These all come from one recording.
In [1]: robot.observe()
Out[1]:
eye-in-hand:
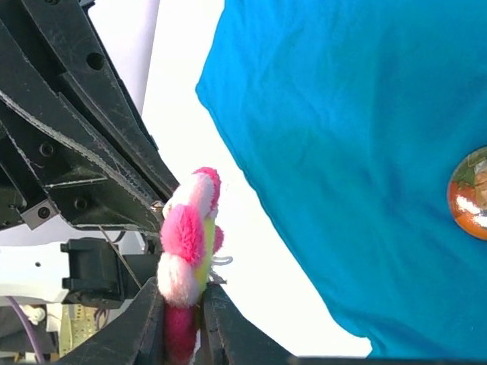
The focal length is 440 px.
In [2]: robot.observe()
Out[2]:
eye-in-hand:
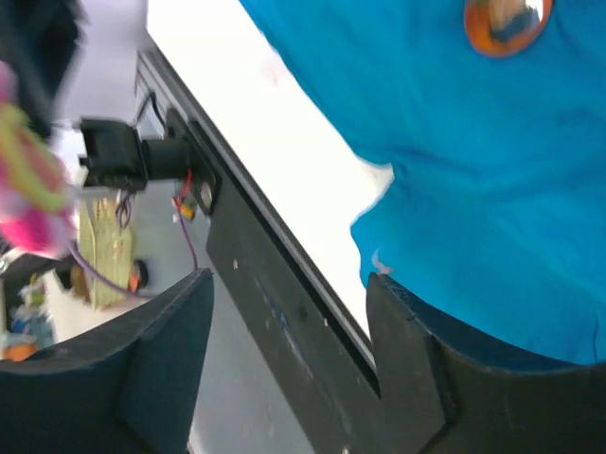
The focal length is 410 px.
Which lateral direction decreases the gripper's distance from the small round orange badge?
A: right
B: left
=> A
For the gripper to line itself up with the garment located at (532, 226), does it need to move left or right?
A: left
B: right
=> B
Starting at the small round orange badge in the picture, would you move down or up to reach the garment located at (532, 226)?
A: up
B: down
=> B
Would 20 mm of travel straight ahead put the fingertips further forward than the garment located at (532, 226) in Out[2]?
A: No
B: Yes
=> A
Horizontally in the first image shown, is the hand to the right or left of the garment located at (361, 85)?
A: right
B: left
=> B
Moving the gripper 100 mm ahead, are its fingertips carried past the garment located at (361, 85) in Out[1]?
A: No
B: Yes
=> A
